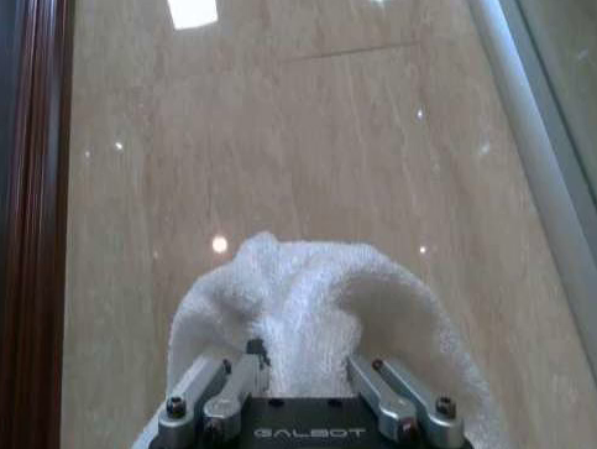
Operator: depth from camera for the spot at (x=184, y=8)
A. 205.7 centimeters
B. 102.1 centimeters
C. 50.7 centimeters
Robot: C
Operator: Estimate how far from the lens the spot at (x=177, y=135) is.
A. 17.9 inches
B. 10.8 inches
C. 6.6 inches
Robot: A
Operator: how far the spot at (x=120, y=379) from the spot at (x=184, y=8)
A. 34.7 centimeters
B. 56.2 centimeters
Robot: A
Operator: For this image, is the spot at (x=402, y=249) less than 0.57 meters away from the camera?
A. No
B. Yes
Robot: B
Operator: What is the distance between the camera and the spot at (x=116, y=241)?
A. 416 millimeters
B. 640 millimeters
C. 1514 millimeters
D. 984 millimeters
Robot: A
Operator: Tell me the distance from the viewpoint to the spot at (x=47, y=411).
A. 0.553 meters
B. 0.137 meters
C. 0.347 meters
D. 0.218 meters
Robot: C
